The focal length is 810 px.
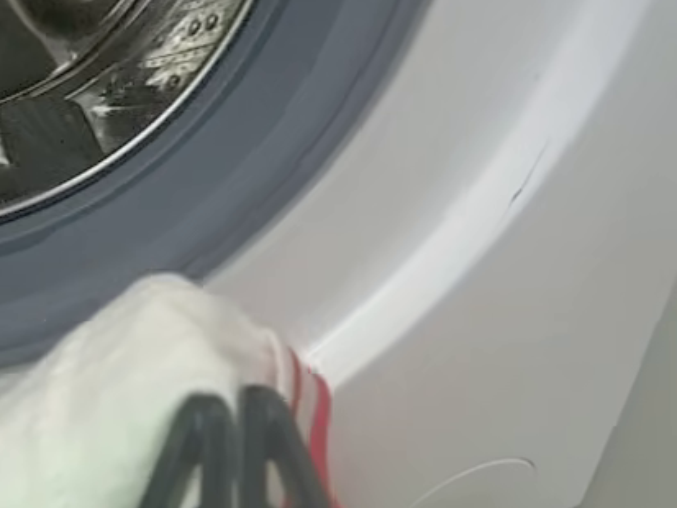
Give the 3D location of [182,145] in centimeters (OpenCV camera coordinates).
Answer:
(-6.2, -4.3, 32.5)

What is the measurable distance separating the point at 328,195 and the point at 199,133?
0.187 feet

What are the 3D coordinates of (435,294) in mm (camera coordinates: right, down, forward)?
(38, 17, 339)

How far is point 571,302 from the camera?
38.7 cm

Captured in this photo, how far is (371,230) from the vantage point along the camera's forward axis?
1.084 ft

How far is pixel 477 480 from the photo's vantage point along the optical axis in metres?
0.456

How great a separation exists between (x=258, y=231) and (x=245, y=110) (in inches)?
1.74

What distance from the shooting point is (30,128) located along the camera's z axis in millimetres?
580

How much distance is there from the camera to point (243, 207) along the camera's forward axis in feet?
0.958

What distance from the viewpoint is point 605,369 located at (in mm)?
441

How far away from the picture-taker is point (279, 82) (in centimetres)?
29.2

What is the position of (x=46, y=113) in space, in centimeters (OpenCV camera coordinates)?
(-21.2, -10.1, 58.5)

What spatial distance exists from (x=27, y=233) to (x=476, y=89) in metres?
0.181

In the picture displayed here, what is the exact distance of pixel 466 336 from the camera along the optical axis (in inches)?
14.34

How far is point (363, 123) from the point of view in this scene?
0.299m
